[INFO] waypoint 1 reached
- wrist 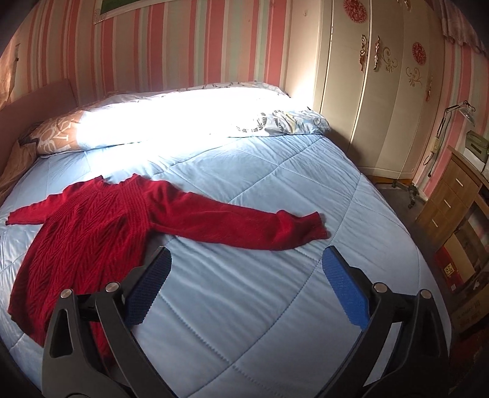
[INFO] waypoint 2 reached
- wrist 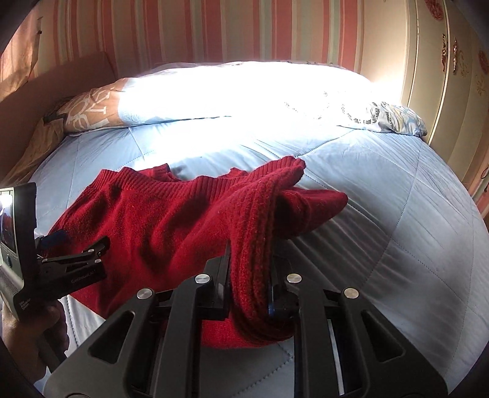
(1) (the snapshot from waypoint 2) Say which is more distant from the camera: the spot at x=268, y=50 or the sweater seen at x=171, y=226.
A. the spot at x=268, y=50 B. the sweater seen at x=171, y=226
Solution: A
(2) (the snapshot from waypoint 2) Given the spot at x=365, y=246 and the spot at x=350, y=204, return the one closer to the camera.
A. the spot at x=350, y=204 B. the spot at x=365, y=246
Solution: B
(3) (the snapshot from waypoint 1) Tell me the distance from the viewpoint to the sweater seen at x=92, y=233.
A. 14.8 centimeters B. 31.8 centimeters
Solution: B
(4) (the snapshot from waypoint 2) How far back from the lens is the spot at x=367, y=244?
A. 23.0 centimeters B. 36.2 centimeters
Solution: A
